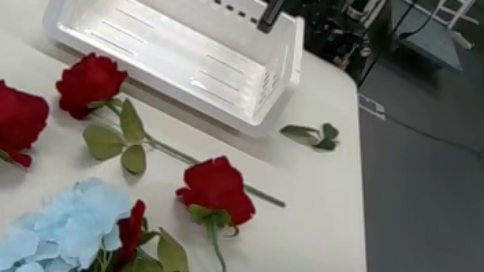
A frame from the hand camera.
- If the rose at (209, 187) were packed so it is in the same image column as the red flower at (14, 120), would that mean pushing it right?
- No.
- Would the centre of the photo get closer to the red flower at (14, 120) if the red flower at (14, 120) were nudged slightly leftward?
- No.
